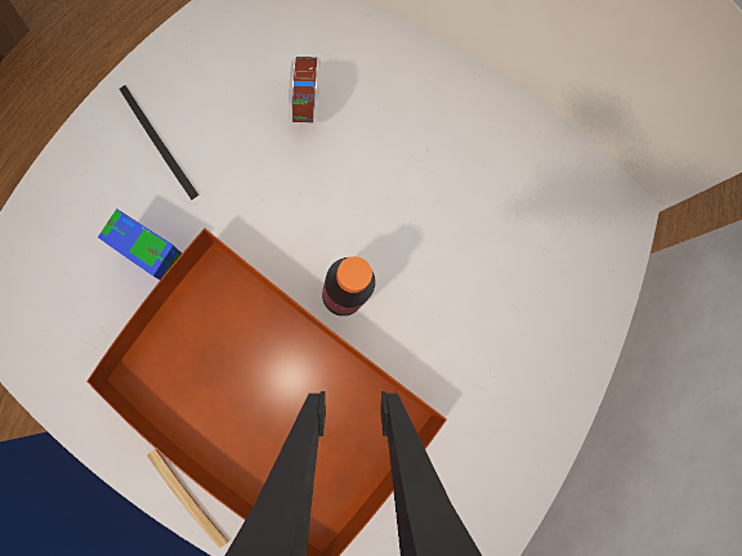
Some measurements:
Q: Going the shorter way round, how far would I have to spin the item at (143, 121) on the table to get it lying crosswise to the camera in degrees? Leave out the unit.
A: 51
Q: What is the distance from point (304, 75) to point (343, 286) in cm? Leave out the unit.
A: 25.5
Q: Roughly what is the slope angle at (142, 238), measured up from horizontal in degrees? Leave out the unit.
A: 0
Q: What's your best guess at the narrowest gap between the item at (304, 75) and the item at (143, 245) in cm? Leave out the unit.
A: 20.3
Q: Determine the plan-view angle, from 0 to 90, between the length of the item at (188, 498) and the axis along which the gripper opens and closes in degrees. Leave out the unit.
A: 53
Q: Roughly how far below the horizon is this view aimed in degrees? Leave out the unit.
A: 74
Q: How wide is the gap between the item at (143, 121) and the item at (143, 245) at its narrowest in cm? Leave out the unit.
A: 6.2
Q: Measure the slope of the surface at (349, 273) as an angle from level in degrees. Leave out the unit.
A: 0
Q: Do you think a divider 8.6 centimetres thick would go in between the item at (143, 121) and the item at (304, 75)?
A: yes
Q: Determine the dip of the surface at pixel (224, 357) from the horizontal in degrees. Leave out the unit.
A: 0
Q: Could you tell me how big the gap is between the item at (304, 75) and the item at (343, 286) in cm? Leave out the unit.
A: 18.8
